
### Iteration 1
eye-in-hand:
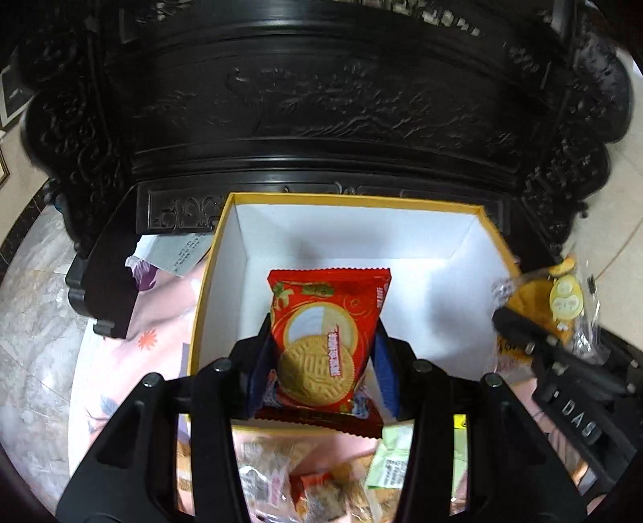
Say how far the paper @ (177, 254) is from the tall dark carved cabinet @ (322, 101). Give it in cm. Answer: about 29.9 cm
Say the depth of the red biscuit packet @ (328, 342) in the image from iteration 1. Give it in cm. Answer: about 9.7 cm

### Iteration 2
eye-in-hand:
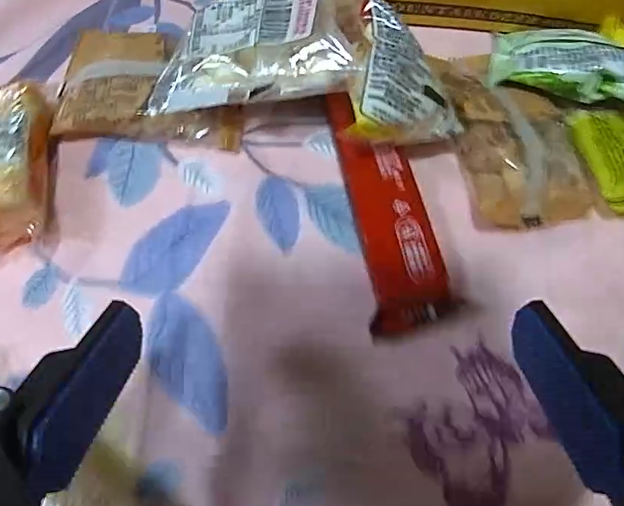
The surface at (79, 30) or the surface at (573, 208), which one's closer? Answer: the surface at (573, 208)
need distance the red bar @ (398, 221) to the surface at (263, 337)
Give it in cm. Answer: about 6.4 cm
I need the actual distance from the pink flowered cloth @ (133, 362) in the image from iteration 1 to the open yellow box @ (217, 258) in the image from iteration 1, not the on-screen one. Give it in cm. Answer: about 18.7 cm
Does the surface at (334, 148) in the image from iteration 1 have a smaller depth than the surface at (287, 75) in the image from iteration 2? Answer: no
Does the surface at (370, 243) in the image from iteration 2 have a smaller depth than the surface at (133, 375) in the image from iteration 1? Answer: yes
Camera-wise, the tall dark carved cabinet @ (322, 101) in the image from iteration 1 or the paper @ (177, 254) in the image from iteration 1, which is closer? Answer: the tall dark carved cabinet
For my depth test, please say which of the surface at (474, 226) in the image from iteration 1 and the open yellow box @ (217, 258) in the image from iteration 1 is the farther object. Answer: the surface at (474, 226) in the image from iteration 1
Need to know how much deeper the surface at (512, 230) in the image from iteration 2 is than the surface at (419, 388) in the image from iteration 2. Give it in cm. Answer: about 2.7 cm
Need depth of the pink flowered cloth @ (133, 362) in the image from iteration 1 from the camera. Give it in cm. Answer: about 21.5 cm
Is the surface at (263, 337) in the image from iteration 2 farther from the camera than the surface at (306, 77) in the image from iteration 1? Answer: no
